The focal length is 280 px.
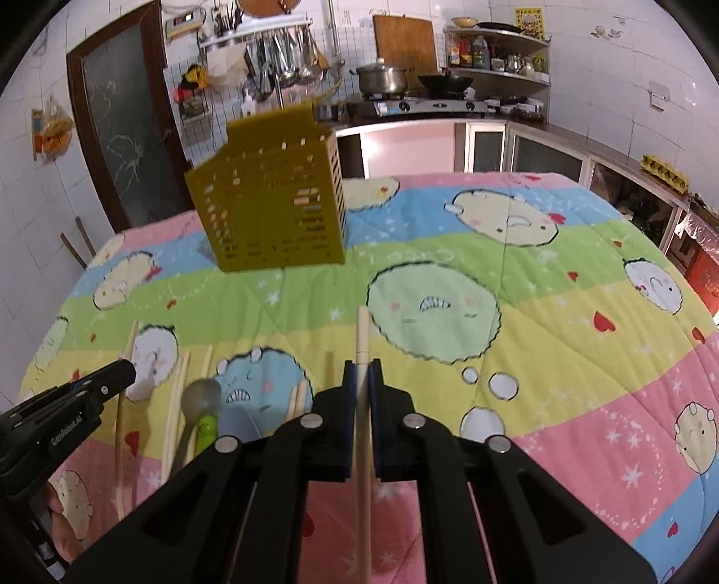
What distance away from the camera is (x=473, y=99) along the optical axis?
1220mm

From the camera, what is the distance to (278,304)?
0.827 feet

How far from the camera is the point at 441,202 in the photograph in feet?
1.167

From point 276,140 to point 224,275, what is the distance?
167 mm

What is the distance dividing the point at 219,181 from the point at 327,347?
0.615 ft

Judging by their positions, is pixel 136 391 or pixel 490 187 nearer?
pixel 136 391

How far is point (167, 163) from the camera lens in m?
1.147

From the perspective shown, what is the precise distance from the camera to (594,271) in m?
0.223

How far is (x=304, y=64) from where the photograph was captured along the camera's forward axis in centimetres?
106.5

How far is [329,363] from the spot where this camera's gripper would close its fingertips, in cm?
7.6

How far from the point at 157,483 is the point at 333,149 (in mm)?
327

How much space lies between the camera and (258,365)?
0.669 ft

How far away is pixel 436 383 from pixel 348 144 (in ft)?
3.732

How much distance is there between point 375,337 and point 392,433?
0.454ft

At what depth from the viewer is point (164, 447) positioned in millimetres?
149

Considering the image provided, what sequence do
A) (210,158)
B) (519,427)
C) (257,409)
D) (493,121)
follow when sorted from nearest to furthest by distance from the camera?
(519,427), (257,409), (210,158), (493,121)

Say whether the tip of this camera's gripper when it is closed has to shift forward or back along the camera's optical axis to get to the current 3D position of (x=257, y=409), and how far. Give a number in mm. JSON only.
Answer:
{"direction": "forward", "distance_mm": 47}

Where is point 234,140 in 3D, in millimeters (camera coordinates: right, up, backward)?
(-147, 180, -264)

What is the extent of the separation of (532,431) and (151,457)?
0.279 metres

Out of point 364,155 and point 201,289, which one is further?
point 364,155

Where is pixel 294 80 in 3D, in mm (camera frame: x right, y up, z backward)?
(-342, 1107, -1081)

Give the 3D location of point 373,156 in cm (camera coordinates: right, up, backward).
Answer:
(5.9, 61.5, -112.4)

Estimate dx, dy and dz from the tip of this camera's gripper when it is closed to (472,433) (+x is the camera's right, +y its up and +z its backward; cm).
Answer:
(6.9, -5.0, -1.9)

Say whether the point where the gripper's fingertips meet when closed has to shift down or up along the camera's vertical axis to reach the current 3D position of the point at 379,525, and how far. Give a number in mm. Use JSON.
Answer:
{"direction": "down", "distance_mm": 92}

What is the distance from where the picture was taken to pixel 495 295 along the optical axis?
22.8 cm

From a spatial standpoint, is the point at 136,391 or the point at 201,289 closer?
the point at 136,391

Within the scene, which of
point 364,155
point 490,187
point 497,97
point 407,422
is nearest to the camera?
point 407,422
